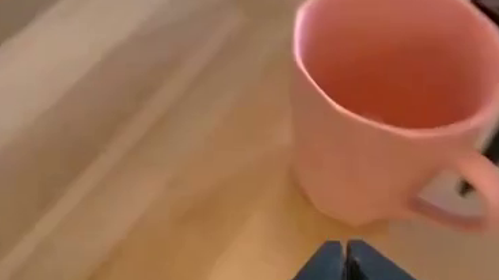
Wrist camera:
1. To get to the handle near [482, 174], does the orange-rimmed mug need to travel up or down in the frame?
Down.
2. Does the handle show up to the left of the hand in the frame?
No.
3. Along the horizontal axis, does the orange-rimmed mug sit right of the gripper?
Yes.
